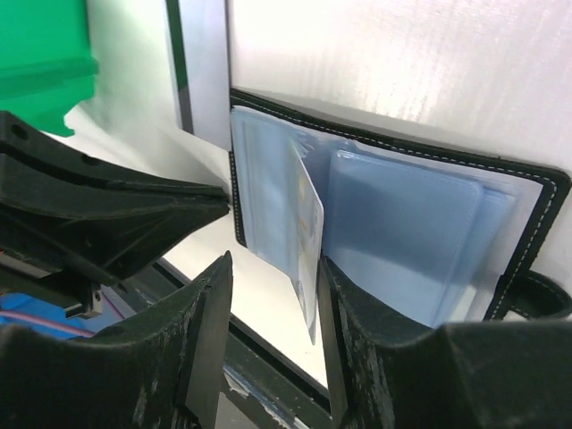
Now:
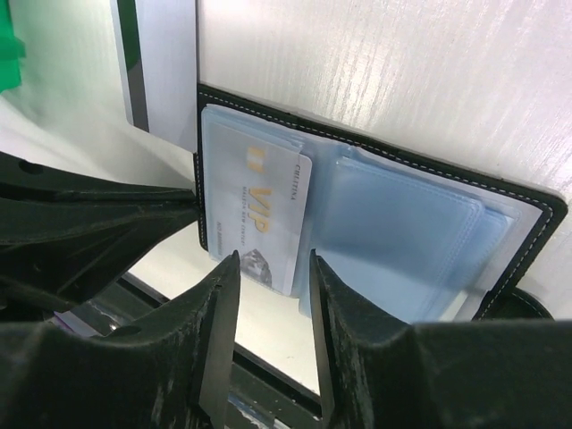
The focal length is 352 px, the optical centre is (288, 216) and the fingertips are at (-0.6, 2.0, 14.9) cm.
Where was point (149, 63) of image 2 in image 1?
[193, 74]
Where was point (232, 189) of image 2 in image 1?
[256, 185]
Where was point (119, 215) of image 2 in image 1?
[156, 204]
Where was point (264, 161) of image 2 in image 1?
[278, 157]
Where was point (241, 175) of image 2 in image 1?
[262, 171]
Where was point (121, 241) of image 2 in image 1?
[158, 228]
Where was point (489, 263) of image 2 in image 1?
[497, 245]
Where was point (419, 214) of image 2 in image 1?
[417, 200]
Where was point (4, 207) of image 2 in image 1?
[65, 190]
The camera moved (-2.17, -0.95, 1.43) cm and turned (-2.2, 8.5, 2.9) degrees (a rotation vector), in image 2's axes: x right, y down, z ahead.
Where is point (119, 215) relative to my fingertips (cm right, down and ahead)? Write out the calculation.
In image 1: (156, 204)
Lens distortion: small
With the camera's turn undone = (156, 204) rotated by (2.2, -8.5, -2.9) degrees = (91, 198)
Disparity in x = 91 − 119 = -28 px
Pixels from centre = 91 − 288 = -197 px
Depth = (focal length × move right − pixels from centre × move ahead) ÷ disparity = (352 × (-2.17) − (-197) × 1.43) ÷ (-28) = (-763.84 − (-281.71)) ÷ (-28) = -482.13 ÷ (-28) = 17.2 cm
Right of the camera = (x − centre x) × depth ÷ focal length = (119 − 288) × 17.2 ÷ 352 = -8.3 cm
Down from the camera = (y − centre y) × depth ÷ focal length = (215 − 216) × 17.2 ÷ 352 = 0.0 cm
From the fingertips = (right, down, depth) − fingertips = (-8.3, 0.0, 17.2) − (-0.6, 2.0, 14.9) = (-7.7, -2.0, 2.3) cm
Between the fingers? no
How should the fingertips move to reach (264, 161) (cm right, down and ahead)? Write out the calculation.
In image 1: (278, 157)
Lens distortion: small
With the camera's turn undone = (278, 157) rotated by (2.2, -8.5, -2.9) degrees = (221, 144)
Disparity in x = 221 − 264 = -43 px
Pixels from centre = 221 − 288 = -67 px
Depth = (focal length × move right − pixels from centre × move ahead) ÷ disparity = (352 × (-2.17) − (-67) × 1.43) ÷ (-43) = (-763.84 − (-95.81)) ÷ (-43) = -668.03 ÷ (-43) = 15.5 cm
Right of the camera = (x − centre x) × depth ÷ focal length = (264 − 288) × 15.5 ÷ 352 = -1.1 cm
Down from the camera = (y − centre y) × depth ÷ focal length = (161 − 216) × 15.5 ÷ 352 = -2.4 cm
From the fingertips = (right, down, depth) − fingertips = (-1.1, -2.4, 15.5) − (-0.6, 2.0, 14.9) = (-0.5, -4.4, 0.6) cm
Between the fingers? no
